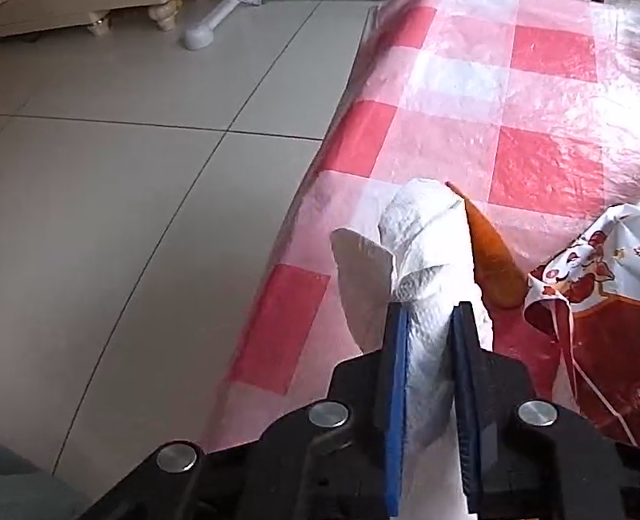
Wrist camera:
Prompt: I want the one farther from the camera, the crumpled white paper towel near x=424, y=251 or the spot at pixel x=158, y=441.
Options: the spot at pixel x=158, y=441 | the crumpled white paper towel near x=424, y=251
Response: the spot at pixel x=158, y=441

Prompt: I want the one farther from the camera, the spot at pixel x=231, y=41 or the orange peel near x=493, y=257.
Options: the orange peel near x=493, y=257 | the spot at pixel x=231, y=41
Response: the spot at pixel x=231, y=41

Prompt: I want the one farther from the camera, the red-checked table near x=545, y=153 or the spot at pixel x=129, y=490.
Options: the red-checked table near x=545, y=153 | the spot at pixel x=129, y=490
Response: the red-checked table near x=545, y=153

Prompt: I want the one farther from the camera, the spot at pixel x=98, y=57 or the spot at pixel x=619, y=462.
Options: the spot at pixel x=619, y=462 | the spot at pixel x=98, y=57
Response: the spot at pixel x=98, y=57

